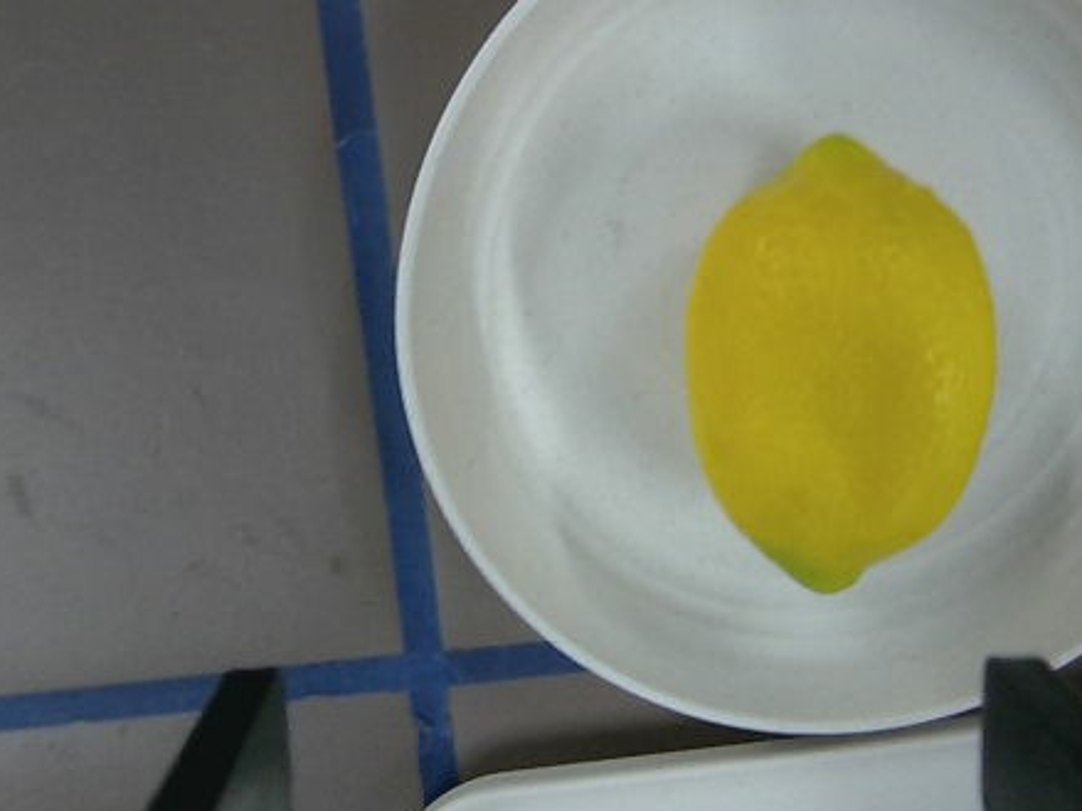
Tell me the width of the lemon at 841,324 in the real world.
6.7cm
